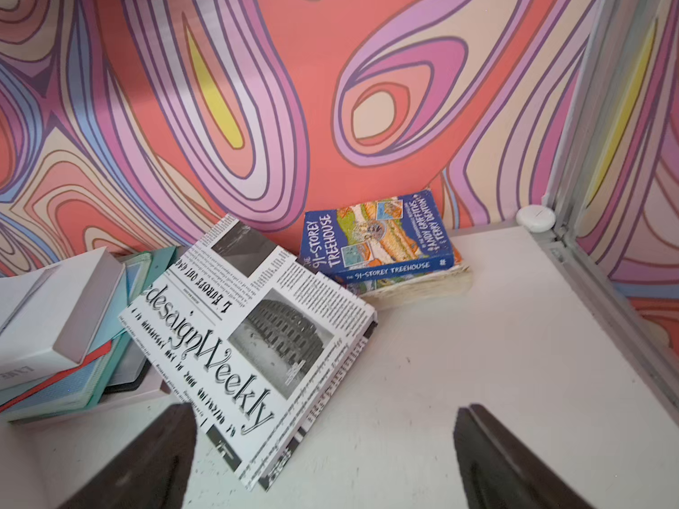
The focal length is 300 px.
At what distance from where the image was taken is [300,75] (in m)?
0.381

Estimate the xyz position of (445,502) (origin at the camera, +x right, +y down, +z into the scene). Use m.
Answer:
(0.086, 0.187, 0.252)

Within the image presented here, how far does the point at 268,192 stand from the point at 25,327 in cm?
35.3

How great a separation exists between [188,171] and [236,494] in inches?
15.45

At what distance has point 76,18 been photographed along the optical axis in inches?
13.44

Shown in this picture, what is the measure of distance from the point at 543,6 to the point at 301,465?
0.521 meters

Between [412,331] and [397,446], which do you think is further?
[412,331]

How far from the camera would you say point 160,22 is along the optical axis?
1.135 feet

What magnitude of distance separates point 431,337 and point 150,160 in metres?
0.456

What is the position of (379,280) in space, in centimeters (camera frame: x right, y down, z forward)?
(5.0, 3.1, 39.2)

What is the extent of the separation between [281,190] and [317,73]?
164 millimetres

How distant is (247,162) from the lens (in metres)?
0.446

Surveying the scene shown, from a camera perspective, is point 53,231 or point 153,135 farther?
point 53,231

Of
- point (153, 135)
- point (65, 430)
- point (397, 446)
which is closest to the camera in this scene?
point (397, 446)

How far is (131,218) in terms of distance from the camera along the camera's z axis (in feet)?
1.638

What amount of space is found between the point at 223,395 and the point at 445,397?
0.219 m

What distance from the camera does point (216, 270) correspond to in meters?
0.378

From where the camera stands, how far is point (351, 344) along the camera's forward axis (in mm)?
299

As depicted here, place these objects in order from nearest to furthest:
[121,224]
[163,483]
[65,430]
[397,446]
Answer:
[163,483]
[397,446]
[65,430]
[121,224]

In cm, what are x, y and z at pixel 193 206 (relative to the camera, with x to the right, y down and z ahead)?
(-23.9, -7.3, 48.8)

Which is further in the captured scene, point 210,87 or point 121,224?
point 121,224

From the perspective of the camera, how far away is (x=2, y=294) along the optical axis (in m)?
0.439

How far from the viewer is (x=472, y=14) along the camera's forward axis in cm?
34.5
